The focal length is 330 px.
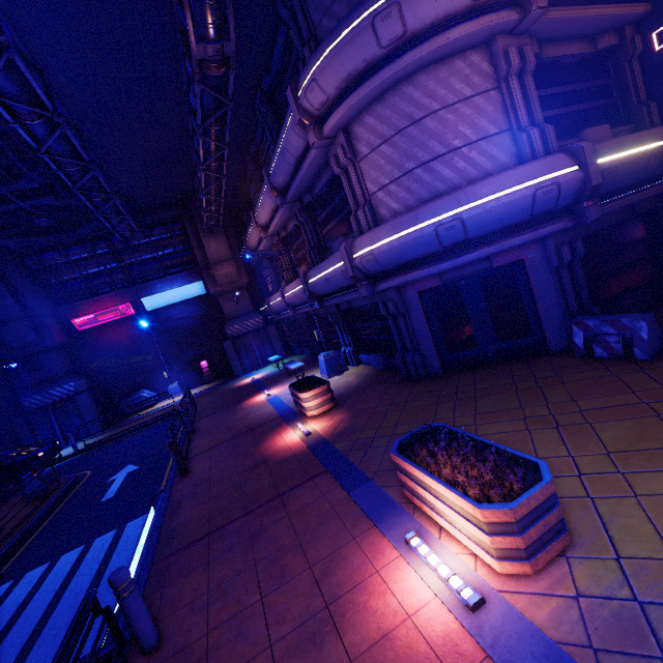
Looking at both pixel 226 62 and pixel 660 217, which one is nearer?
pixel 226 62

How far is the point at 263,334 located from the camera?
25031mm

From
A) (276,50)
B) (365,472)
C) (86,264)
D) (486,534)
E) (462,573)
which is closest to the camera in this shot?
(486,534)

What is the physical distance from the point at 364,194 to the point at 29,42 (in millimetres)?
10133

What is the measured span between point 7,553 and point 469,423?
12007 millimetres

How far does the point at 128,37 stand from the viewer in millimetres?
10008

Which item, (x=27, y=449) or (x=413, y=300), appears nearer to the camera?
(x=413, y=300)

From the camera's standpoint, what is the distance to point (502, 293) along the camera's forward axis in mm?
9000

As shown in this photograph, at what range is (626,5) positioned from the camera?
336 inches

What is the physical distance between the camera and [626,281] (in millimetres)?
9805

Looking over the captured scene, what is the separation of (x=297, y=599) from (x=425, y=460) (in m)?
2.35

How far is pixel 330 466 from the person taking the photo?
22.7 feet

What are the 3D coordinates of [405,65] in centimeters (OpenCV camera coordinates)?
(169, -605, 755)

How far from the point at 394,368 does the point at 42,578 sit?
1061 centimetres

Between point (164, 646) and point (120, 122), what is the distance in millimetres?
16664

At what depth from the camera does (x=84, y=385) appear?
22656 millimetres

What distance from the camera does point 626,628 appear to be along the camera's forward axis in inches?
108

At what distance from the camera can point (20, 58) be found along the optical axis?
6.87 m

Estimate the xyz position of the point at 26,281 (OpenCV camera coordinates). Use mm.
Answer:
(-18723, -3083, 20344)

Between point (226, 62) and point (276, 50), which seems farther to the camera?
point (276, 50)

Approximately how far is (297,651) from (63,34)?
14.8 m

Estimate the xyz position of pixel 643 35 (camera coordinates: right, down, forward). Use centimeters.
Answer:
(872, -826, 926)

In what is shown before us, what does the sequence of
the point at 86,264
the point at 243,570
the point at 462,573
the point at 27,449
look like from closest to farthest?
the point at 462,573 < the point at 243,570 < the point at 27,449 < the point at 86,264
